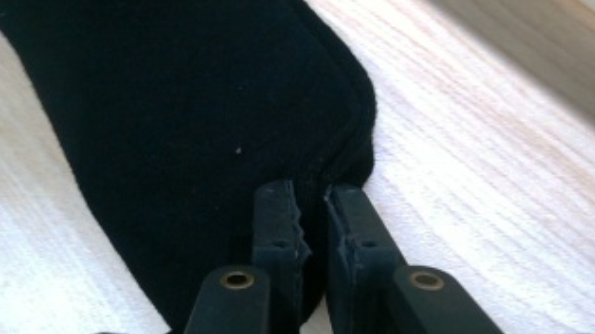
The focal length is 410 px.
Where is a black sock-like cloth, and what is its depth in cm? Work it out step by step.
Position in the image: (205, 92)
Opposite edges: (74, 170), (332, 33)
Apparent size = √((332 - 74)² + (170 - 33)²) = 292 px
Real size ≈ 8.6 cm
Depth = focal length · real size / apparent size = 410 · 8.6 / 292 = 12.1 cm
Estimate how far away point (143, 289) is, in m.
0.115
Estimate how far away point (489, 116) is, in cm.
11.2
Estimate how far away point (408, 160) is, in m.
0.115
